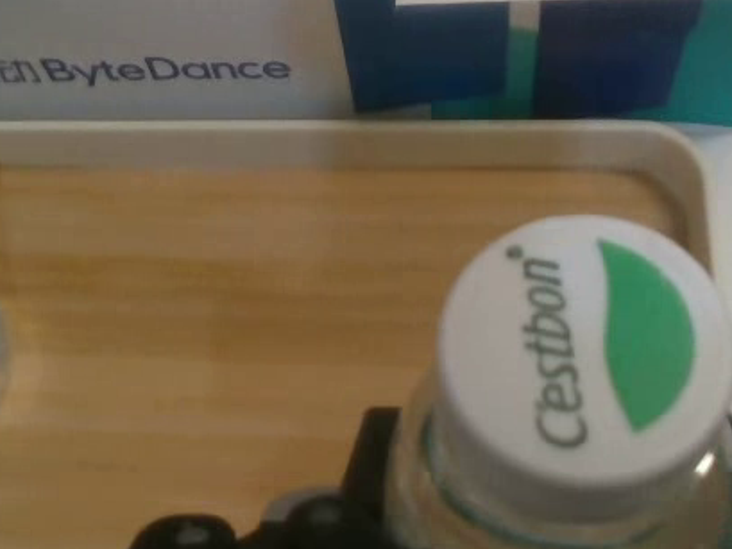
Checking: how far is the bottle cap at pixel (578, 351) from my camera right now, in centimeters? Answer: around 12.7 centimeters
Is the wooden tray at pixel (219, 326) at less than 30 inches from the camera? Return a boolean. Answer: true
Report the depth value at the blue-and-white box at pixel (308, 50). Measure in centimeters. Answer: around 31.3 centimeters
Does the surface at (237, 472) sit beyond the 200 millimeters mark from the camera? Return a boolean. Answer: true
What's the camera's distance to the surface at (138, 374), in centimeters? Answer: around 32.4 centimeters
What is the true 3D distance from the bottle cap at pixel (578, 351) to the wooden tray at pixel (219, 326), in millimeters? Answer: around 212 millimeters
